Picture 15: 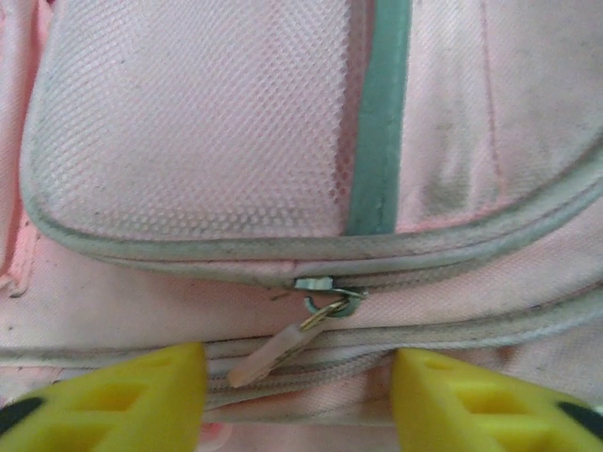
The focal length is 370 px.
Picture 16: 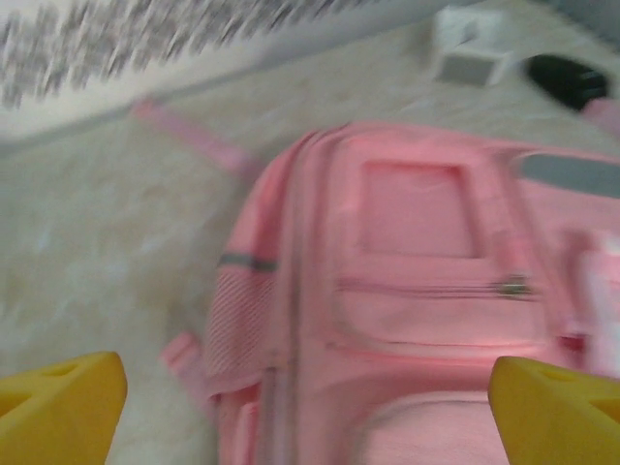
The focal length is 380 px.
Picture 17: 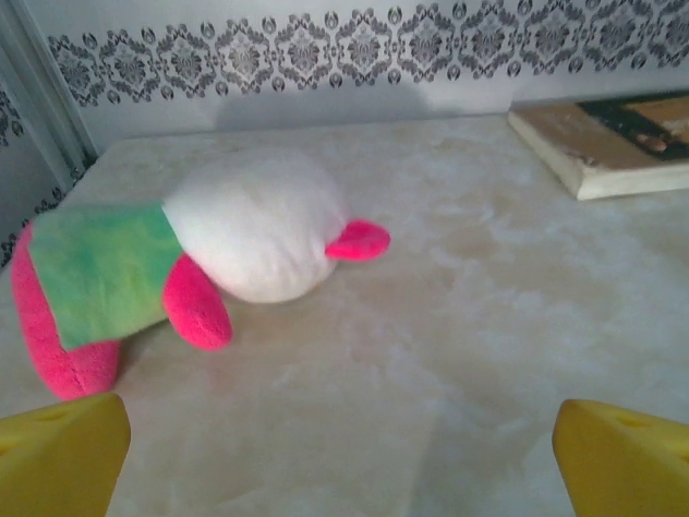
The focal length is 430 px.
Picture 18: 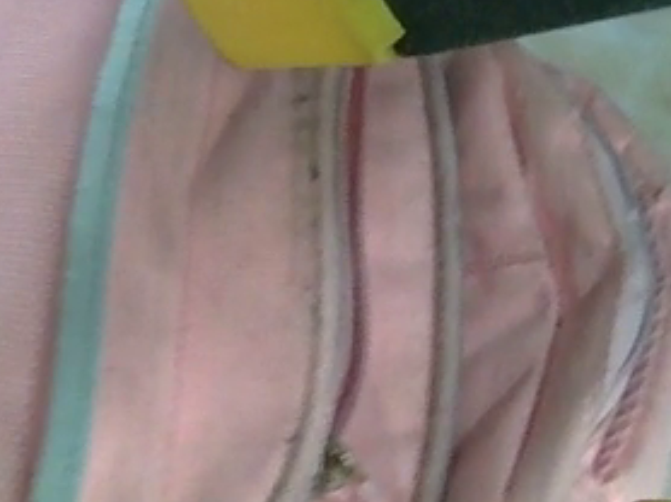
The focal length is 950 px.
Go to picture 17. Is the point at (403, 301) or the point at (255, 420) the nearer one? The point at (255, 420) is in front.
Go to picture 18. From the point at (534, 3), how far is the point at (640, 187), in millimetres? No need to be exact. About 176 millimeters apart.
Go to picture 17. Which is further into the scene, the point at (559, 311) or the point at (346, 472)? The point at (559, 311), it's more distant.
